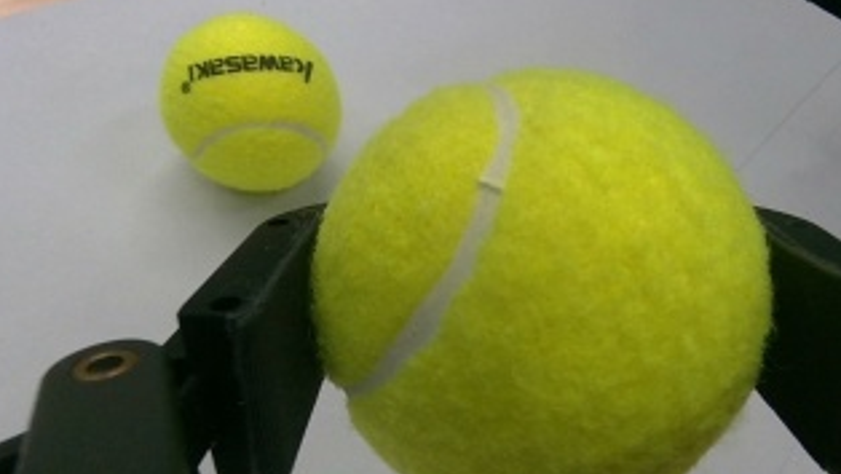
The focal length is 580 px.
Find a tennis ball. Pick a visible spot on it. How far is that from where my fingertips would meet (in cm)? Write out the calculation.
Where the fingertips would meet: at (518, 269), depth ≈ 10.8 cm
Tennis ball: at (542, 287), depth ≈ 5.6 cm
Ahead = object depth - fingertip depth = 5.6 - 10.8 = -5.2 cm
Right of the fingertips ≈ 0.0 cm
Down from the fingertips ≈ 0.4 cm
Straight-line distance = √(ahead² + right² + down²) = √((-5.2)² + 0.0² + 0.4²) = 5.2 cm
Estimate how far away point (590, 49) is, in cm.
35.6
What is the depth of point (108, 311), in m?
0.206
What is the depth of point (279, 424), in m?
0.080
